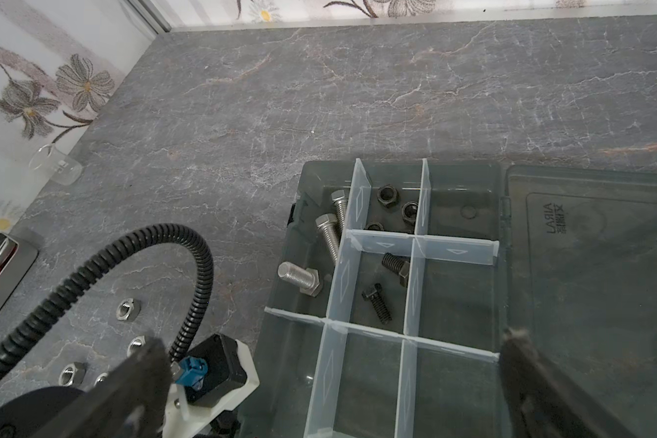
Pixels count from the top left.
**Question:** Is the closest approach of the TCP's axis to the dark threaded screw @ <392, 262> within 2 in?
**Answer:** no

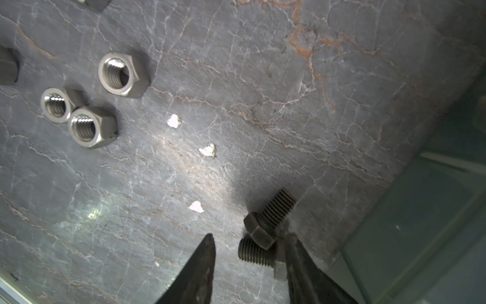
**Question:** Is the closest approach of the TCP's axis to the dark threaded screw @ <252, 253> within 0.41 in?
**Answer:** no

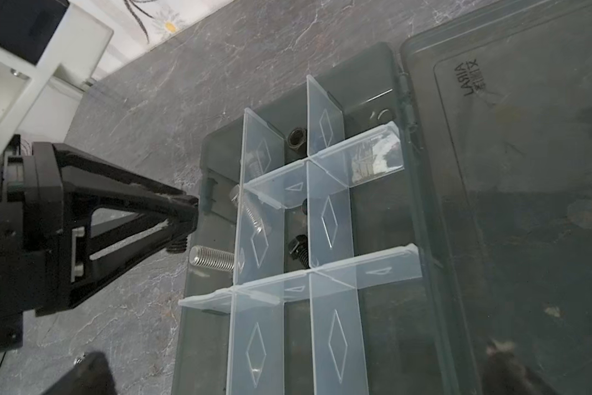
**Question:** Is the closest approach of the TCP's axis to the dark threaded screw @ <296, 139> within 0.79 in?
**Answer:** no

